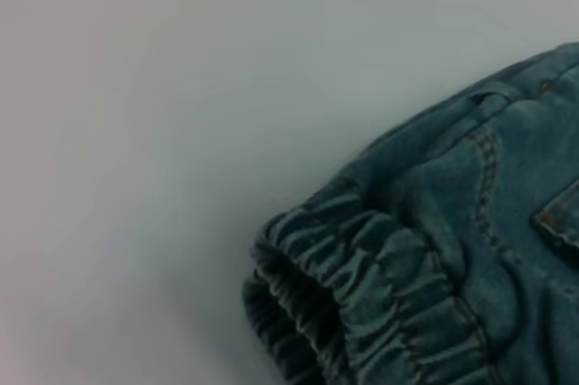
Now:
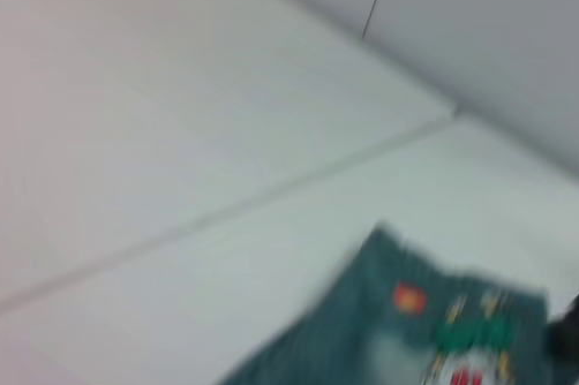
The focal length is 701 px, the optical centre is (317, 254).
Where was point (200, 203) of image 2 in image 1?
out of view
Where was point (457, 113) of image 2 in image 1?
out of view
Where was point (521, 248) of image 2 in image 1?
out of view
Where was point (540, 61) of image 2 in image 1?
out of view
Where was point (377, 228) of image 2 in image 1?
out of view
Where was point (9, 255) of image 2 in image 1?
out of view
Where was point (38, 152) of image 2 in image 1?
out of view
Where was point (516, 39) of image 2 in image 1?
out of view
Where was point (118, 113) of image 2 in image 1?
out of view
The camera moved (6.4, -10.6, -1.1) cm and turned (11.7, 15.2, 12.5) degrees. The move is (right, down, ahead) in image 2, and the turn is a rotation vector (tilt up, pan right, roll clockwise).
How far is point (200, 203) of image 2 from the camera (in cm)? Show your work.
Same point in image 1: out of view, so can't triangulate
Estimated depth ≈ 54.7 cm
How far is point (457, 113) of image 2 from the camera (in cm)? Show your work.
Same point in image 1: out of view, so can't triangulate
Estimated depth ≈ 83.0 cm
